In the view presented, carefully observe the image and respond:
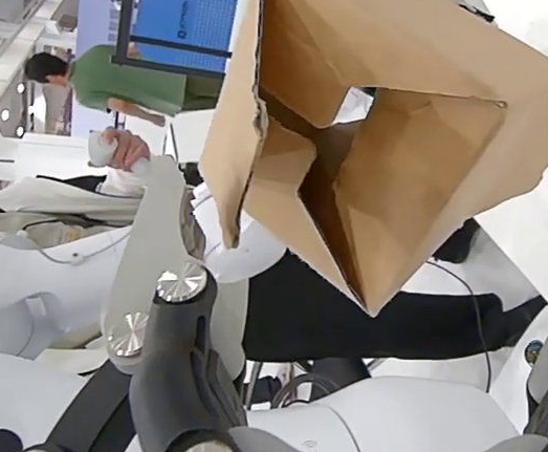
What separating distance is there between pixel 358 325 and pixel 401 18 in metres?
1.046

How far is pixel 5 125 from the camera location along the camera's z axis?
5798 mm

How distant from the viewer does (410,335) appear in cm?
117.0

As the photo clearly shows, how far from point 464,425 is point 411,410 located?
5.3cm

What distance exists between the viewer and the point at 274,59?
14.8cm

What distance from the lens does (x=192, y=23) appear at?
3789 millimetres

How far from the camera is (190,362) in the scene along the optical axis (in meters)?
0.087

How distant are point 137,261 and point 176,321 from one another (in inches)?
0.83

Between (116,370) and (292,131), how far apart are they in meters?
0.084

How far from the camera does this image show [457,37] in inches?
5.48

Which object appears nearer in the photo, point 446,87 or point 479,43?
point 446,87

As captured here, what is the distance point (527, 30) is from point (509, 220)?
200mm

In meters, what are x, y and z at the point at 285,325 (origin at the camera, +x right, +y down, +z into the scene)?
(0.019, 0.201, 1.100)

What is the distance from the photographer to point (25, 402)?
402 mm

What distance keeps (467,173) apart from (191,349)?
0.274ft

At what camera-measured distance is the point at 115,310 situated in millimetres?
103

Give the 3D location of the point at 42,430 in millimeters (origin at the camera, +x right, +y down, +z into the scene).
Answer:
(-144, 127, 386)

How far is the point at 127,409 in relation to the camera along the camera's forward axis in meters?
0.095

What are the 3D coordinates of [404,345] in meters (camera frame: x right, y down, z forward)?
(0.287, 0.279, 1.182)
